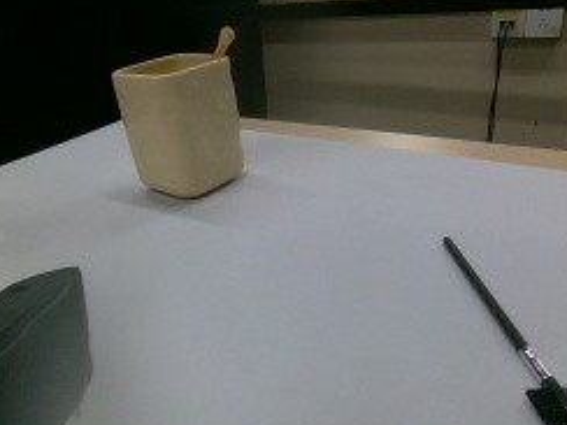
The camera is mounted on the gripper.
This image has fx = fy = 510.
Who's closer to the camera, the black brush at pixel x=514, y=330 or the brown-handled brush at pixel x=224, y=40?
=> The black brush
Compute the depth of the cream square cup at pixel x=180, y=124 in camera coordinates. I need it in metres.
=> ~0.412 metres
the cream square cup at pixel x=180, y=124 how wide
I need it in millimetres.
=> ~98 millimetres
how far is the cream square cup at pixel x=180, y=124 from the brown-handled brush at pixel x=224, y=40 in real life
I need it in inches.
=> ~3.3 inches
